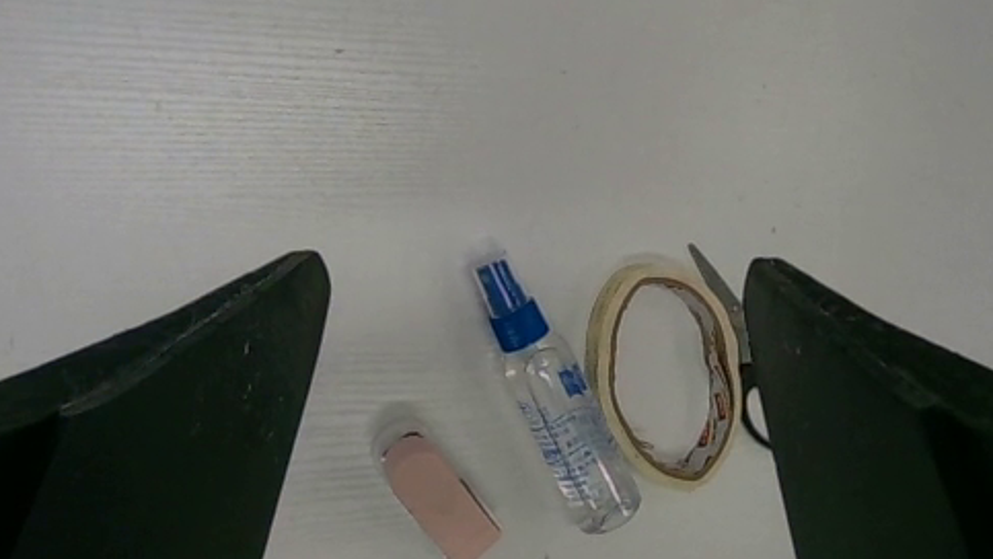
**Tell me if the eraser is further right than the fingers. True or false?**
False

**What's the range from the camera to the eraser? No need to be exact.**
32 cm

